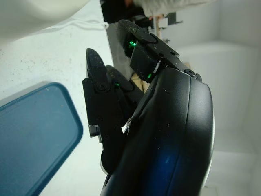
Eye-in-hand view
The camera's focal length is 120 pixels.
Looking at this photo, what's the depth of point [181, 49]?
331.2 cm

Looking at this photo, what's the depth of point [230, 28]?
288.0 cm

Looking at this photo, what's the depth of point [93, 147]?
40.0 cm

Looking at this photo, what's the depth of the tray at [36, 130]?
22.8 cm

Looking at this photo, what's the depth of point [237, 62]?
296.1 cm

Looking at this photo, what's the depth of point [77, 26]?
34.0 cm

